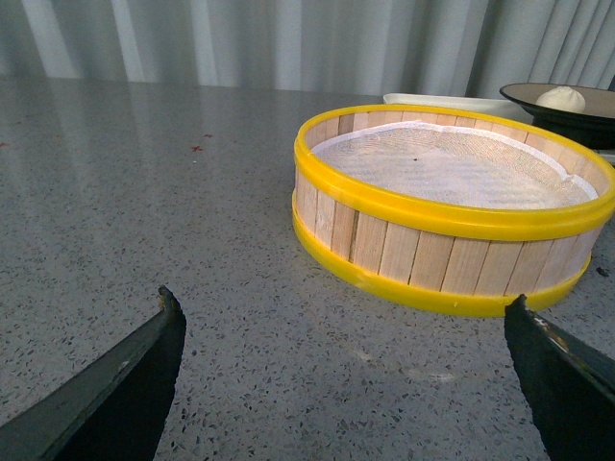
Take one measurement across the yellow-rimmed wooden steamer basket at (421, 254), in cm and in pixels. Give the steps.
Physical size ≈ 18.0 cm
Edge pixels: (296, 183), (597, 238)
Size in the image = √((597 − 296)² + (238 − 183)²) = 306 px
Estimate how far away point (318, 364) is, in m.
0.183
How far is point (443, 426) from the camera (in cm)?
15.8
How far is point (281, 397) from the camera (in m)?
0.167
